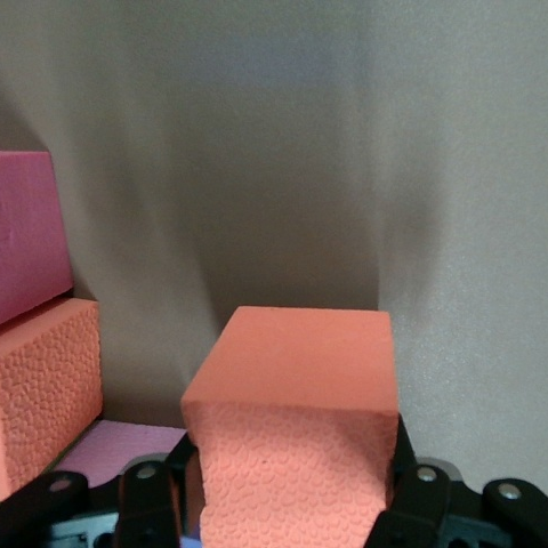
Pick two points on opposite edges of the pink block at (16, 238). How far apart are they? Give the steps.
True span ~ 6.1 cm
Edge pixels: (16, 152), (16, 314)
Apparent span = 314 - 152 = 162 px
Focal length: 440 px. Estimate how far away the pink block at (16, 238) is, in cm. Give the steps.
Distance = focal length * true span / apparent span = 440 * 6.1 / 162 = 16.6 cm
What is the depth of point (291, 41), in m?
0.160
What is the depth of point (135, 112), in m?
0.172
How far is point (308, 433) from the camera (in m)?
0.123
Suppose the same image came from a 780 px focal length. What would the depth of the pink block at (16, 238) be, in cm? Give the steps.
Distance = focal length * true span / apparent span = 780 * 6.1 / 162 = 29.4 cm
